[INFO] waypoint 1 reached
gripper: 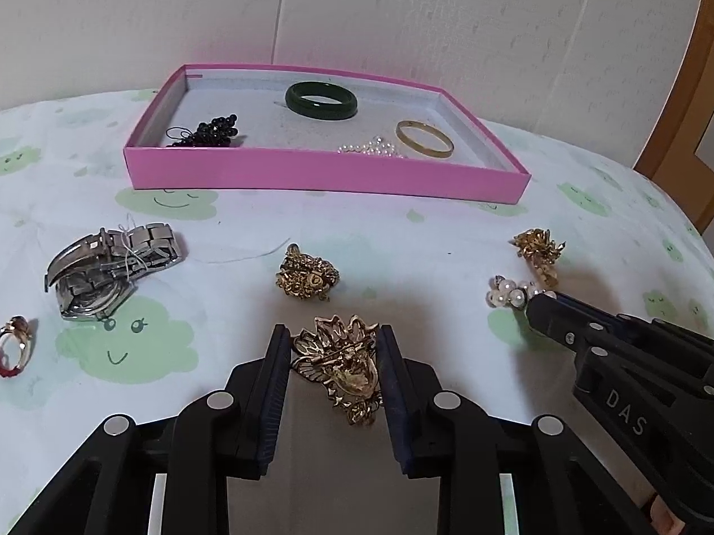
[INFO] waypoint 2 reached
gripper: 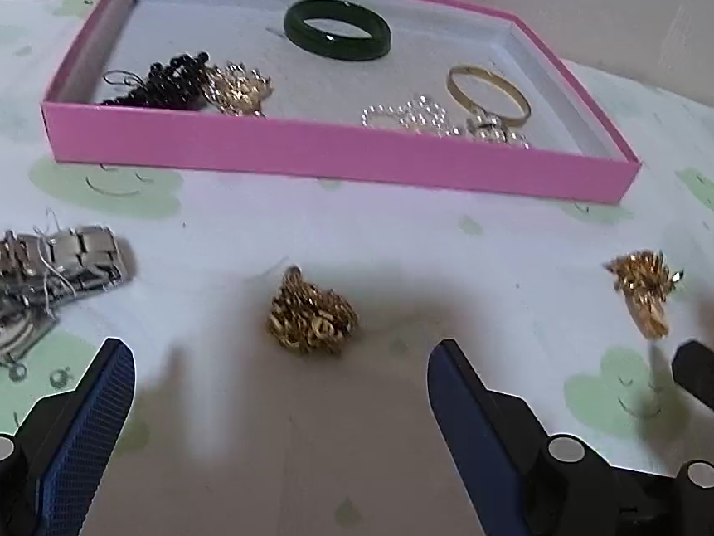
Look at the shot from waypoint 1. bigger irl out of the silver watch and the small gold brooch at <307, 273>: the silver watch
